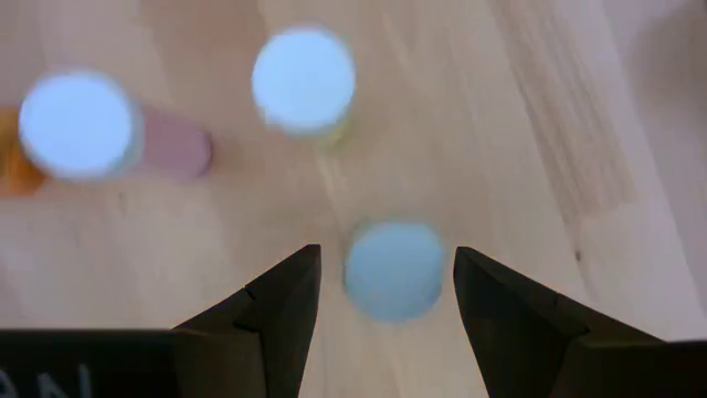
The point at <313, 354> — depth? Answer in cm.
15.4
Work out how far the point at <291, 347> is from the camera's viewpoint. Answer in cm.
7.6
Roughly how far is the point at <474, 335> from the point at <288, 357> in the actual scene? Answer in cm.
4.7
